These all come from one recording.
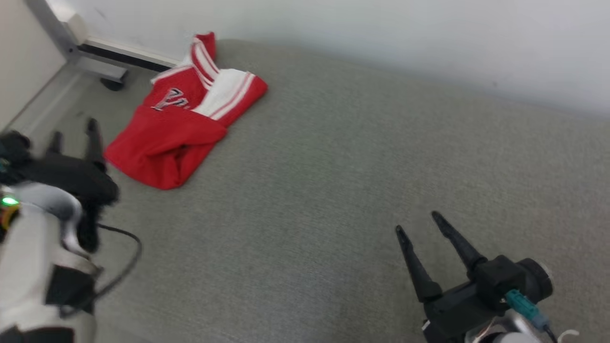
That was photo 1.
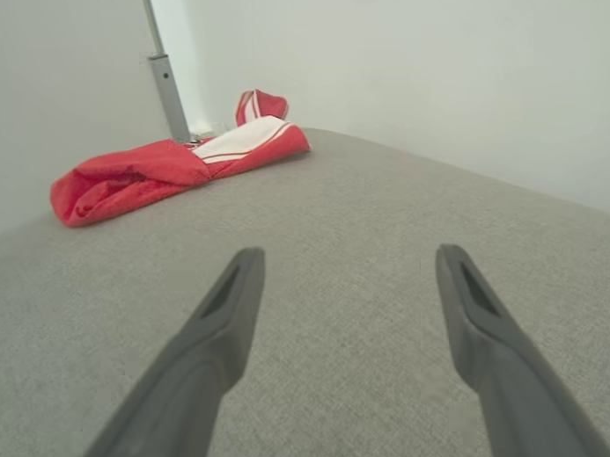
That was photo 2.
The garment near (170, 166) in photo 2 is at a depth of 18.1in.
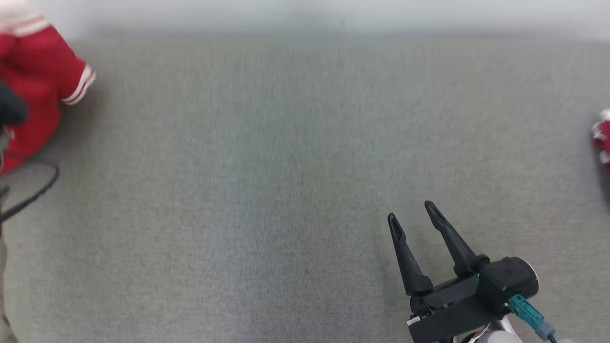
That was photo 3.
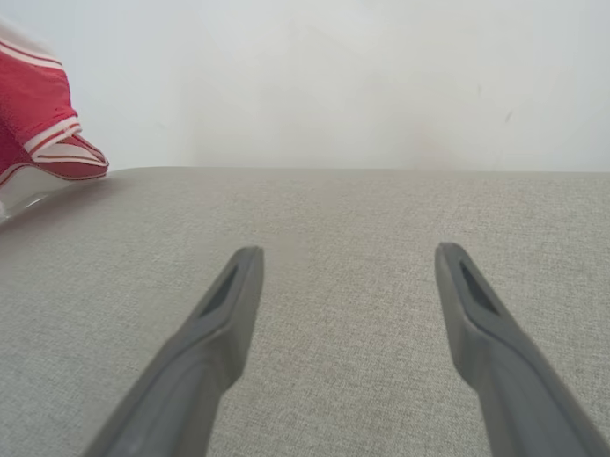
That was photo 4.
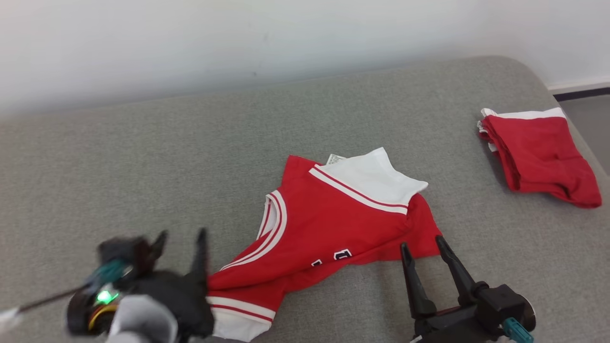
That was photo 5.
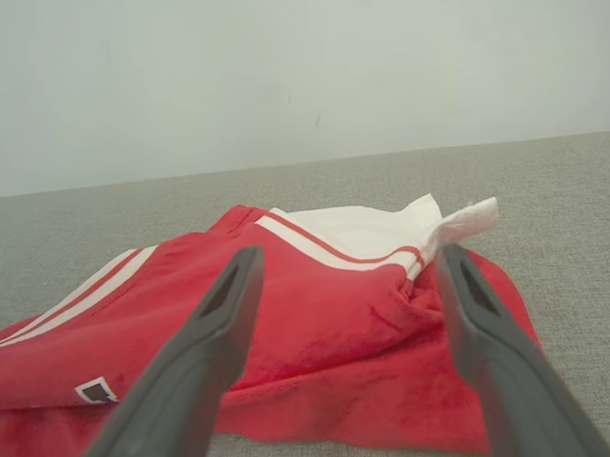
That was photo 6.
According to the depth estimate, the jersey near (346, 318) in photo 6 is 6.8in from the camera.
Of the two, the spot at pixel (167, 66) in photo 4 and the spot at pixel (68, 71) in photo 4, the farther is the spot at pixel (68, 71) in photo 4.
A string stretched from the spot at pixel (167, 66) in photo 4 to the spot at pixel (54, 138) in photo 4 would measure 11.9in.
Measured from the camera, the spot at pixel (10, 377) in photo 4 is 11.2in away.
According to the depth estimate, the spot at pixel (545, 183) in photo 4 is 13.4in from the camera.
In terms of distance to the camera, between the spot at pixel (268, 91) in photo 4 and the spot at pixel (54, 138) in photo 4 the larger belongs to the spot at pixel (268, 91) in photo 4.
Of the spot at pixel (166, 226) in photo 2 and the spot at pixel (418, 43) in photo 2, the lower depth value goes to the spot at pixel (166, 226) in photo 2.
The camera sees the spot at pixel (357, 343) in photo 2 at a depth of 9.6in.
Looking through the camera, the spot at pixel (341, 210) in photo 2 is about 14.8in away.
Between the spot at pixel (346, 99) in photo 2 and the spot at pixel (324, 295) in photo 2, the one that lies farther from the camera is the spot at pixel (346, 99) in photo 2.
